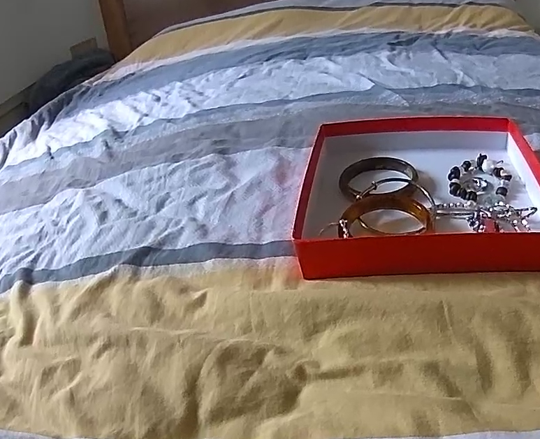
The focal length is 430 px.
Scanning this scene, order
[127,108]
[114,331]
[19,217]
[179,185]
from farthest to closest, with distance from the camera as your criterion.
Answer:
1. [127,108]
2. [19,217]
3. [179,185]
4. [114,331]

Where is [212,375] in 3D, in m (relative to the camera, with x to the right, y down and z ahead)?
(-0.038, 0.093, 0.254)

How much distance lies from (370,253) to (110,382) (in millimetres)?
201

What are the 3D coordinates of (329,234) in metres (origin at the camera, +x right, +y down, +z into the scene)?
(0.048, 0.012, 0.351)

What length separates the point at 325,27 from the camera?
1.36 metres

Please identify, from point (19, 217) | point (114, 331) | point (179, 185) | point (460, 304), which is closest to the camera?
point (460, 304)

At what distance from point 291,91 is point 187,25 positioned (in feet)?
3.43

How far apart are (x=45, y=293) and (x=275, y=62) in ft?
2.61

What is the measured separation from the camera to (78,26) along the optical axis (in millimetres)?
1949

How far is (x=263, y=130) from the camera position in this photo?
1.967 ft

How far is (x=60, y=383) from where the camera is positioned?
27.8 cm

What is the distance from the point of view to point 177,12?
1831mm

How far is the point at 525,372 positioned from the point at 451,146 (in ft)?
0.95

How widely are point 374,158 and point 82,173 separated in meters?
0.47

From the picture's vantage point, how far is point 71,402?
10.26 inches

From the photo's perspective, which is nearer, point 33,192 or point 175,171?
point 175,171

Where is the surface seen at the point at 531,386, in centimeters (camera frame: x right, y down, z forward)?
(14.5, 8.9, 19.5)

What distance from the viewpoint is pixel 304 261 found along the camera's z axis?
0.31 meters

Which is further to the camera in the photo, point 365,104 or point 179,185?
point 365,104

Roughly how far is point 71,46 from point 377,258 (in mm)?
2308

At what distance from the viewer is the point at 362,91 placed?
68.2cm

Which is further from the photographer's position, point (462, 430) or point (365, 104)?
point (365, 104)

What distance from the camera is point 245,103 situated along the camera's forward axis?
756 mm
